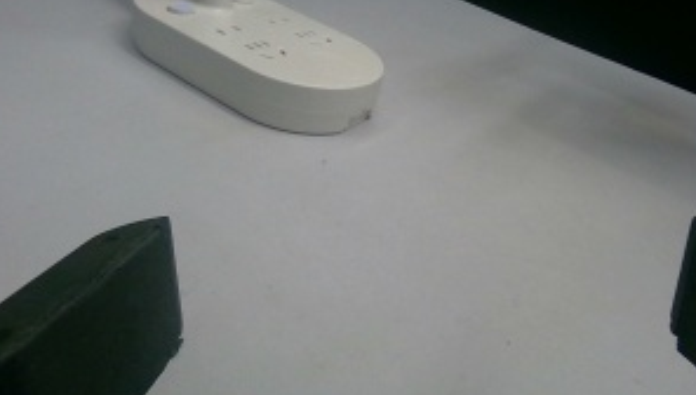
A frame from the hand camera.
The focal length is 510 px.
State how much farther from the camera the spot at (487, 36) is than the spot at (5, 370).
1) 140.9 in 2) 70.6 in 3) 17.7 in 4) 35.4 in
3) 17.7 in
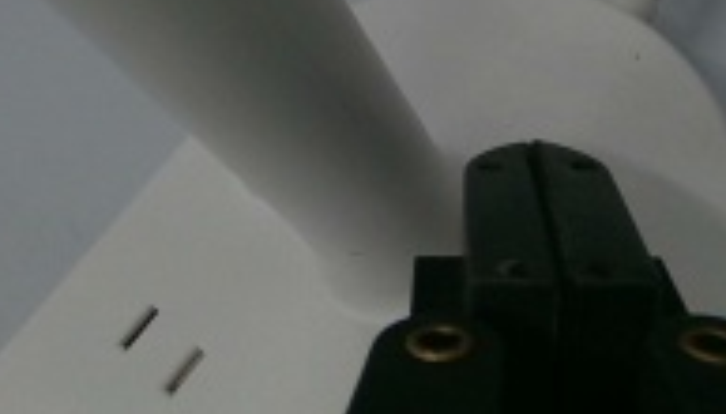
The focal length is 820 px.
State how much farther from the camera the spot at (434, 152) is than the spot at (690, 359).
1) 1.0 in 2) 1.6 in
1) 1.0 in
